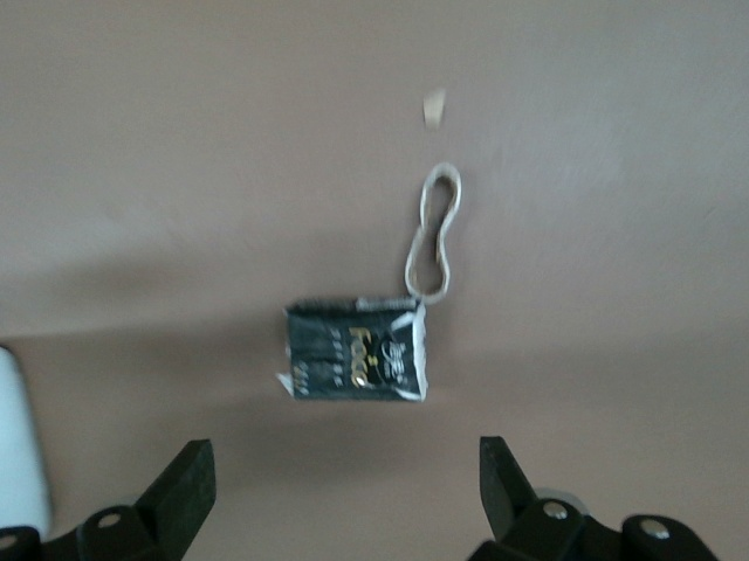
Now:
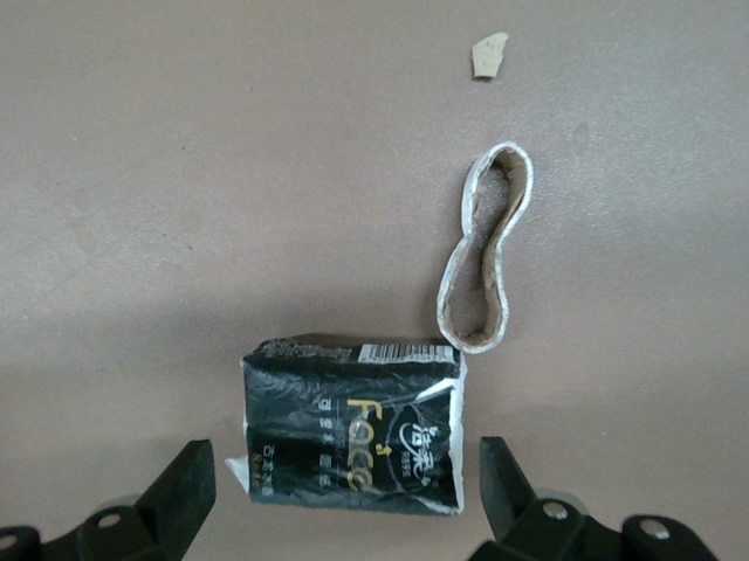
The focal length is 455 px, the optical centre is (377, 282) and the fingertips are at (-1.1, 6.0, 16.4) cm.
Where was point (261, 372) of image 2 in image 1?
[298, 317]
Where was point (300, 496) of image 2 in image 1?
[324, 392]
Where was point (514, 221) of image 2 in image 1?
[450, 216]
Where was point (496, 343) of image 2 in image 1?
[443, 294]
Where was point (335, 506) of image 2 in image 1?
[345, 397]
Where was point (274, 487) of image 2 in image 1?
[308, 388]
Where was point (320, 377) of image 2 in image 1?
[332, 317]
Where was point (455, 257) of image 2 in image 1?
[416, 240]
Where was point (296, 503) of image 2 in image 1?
[322, 397]
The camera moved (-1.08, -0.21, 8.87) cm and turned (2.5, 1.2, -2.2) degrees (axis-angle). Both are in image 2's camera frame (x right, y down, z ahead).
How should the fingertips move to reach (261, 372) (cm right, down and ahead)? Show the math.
Same point in image 1: (298, 317)
Lens distortion: small
Without the rotation = (298, 317) rotated by (-2.5, -1.2, 2.2) degrees = (286, 334)
Parallax in y = 334 - 372 = -38 px
Pixels from centre = 334 - 282 = 52 px
Depth = (focal length * move down - pixels from centre * move ahead) / parallax = (455 * (-0.21) - 52 * 8.87) / (-38) = (-95.55 - 461.24) / (-38) = -556.79 / (-38) = 14.7 cm
Right of the camera = (x - centre x) * depth / focal length = (261 - 377) * 14.7 / 455 = -3.7 cm
Down from the camera = (y - centre y) * depth / focal length = (372 - 282) * 14.7 / 455 = 2.9 cm
Offset = (right, down, depth) - fingertips = (-3.7, 2.9, 14.7) - (-1.1, 6.0, 16.4) = (-2.6, -3.1, -1.7) cm
Between the fingers? no
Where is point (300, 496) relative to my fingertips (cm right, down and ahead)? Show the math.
Same point in image 1: (324, 392)
Lens distortion: small
Without the rotation = (324, 392) rotated by (-2.5, -1.2, 2.2) degrees = (309, 411)
Parallax in y = 411 - 496 = -85 px
Pixels from centre = 411 - 282 = 129 px
Depth = (focal length * move down - pixels from centre * move ahead) / parallax = (455 * (-0.21) - 129 * 8.87) / (-85) = (-95.55 - 1144.23) / (-85) = -1239.78 / (-85) = 14.6 cm
Right of the camera = (x - centre x) * depth / focal length = (300 - 377) * 14.6 / 455 = -2.5 cm
Down from the camera = (y - centre y) * depth / focal length = (496 - 282) * 14.6 / 455 = 6.9 cm
Offset = (right, down, depth) - fingertips = (-2.5, 6.9, 14.6) - (-1.1, 6.0, 16.4) = (-1.4, 0.9, -1.8) cm
Between the fingers? yes
